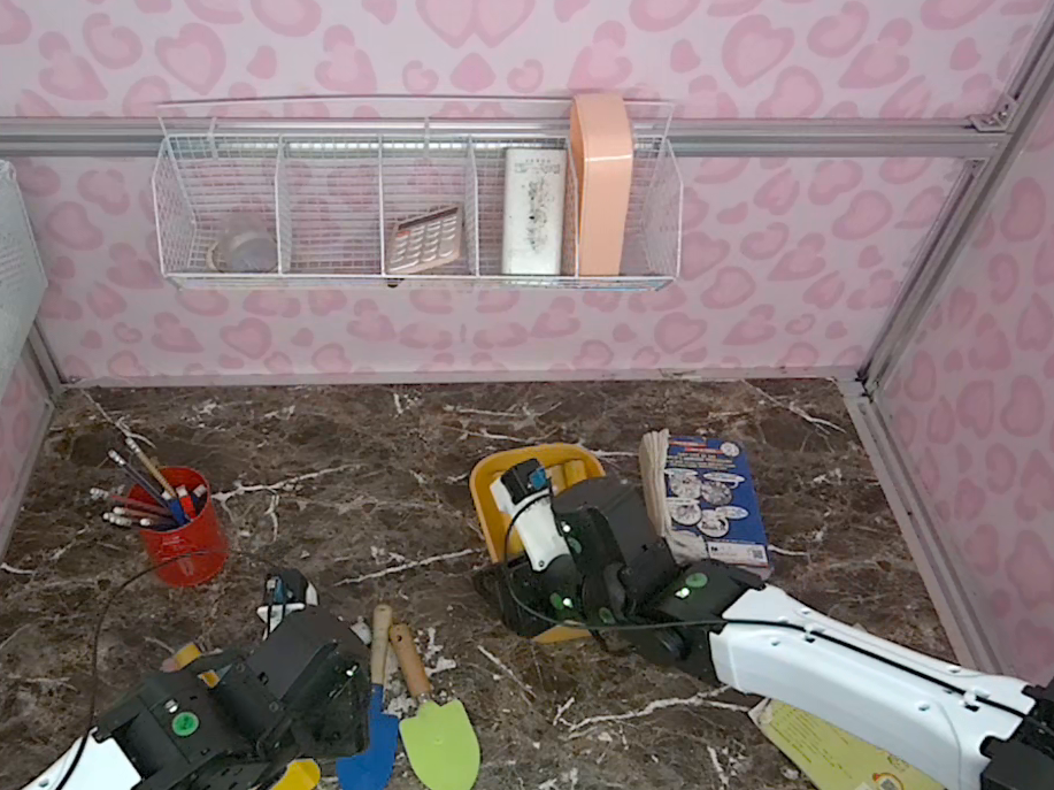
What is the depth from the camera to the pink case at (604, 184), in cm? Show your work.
Edge pixels: (604, 94), (604, 275)
Physical span ≈ 18.0 cm
Apparent span = 275 − 94 = 181 px
Focal length ≈ 860 px
Depth = focal length × physical span / apparent span = 860 × 18.0 / 181 = 85.5 cm
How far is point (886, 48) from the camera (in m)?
0.921
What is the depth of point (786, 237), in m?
1.107
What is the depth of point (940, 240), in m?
1.076
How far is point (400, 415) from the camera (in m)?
1.201
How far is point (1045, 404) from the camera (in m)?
0.961
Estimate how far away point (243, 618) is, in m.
0.994
